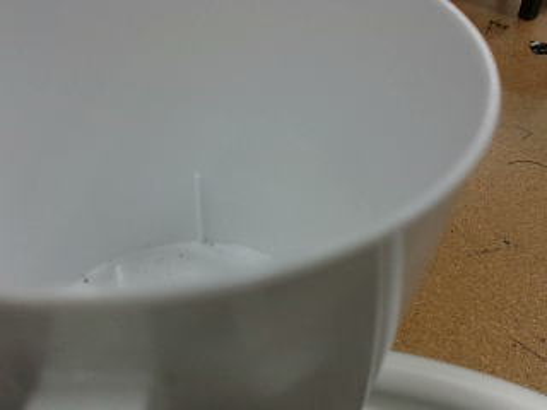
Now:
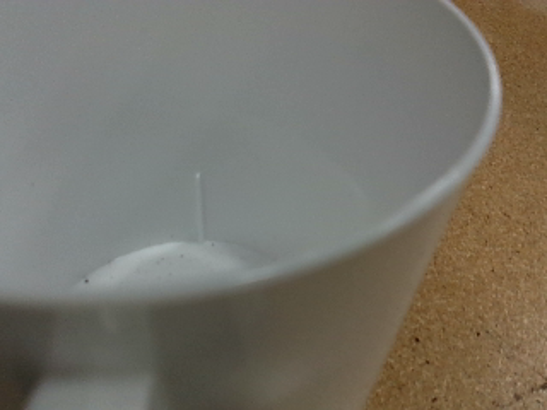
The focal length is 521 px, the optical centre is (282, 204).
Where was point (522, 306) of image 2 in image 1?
[477, 222]
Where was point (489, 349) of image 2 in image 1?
[456, 239]
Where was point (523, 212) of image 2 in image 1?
[487, 180]
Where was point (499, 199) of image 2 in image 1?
[474, 174]
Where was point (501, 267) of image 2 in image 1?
[469, 205]
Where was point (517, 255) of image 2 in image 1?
[479, 200]
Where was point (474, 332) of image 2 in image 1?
[449, 232]
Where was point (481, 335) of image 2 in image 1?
[452, 233]
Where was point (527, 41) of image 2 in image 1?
[509, 87]
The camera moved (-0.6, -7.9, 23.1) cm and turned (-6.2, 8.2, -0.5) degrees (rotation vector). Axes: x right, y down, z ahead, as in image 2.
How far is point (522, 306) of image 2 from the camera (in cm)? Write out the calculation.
Match in image 1: (477, 222)
Lens distortion: small
With the camera's turn undone = (477, 222) rotated by (6.2, -8.2, 0.5) degrees = (396, 167)
Disparity in y = 167 - 306 = -139 px
Pixels from centre = 167 - 204 = -37 px
Depth = (focal length × move down - pixels from centre × move ahead) / disparity = (521 × (-7.9) - (-37) × 23.1) / (-139) = (-4115.9 - (-854.7)) / (-139) = -3261.2 / (-139) = 23.5 cm
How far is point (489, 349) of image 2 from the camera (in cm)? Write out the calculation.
Match in image 1: (456, 239)
Lens distortion: small
With the camera's turn undone = (456, 239) rotated by (6.2, -8.2, 0.5) degrees = (376, 183)
Disparity in y = 183 - 349 = -166 px
Pixels from centre = 183 - 204 = -21 px
Depth = (focal length × move down - pixels from centre × move ahead) / disparity = (521 × (-7.9) - (-21) × 23.1) / (-166) = (-4115.9 - (-485.1)) / (-166) = -3630.8 / (-166) = 21.9 cm
